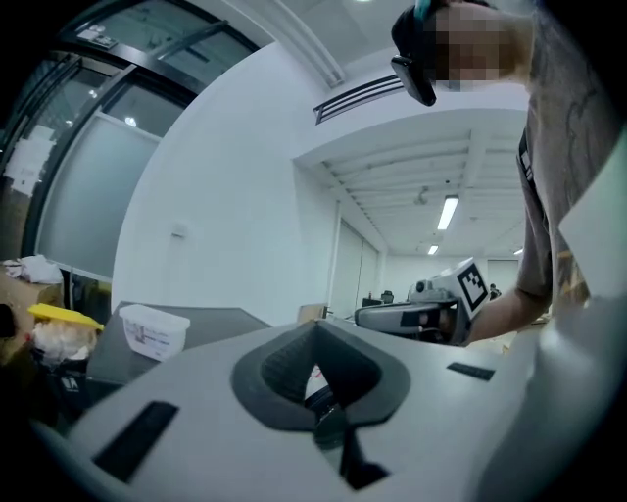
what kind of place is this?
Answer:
Indoor office or lab-like room
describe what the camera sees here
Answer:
A fisheye view of a white-walled indoor room with dark gripper parts at the bottom, a white tub on the left, and a person on the right holding a device with a black-and-white marker.
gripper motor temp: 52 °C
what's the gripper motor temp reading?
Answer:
52 °C
Depth check: which is nearer the camera, the dark machine at 400,319 or the spot at pixel 222,172?
Answer:
dark machine at 400,319
Estimate depth: the spot at pixel 412,147. I need it in meters. No need to be exact. Just the number.
Answer:
1.3
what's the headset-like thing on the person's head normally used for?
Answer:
It looks like a VR-style headset, normally used for viewing virtual or mixed reality and tracking head motion.
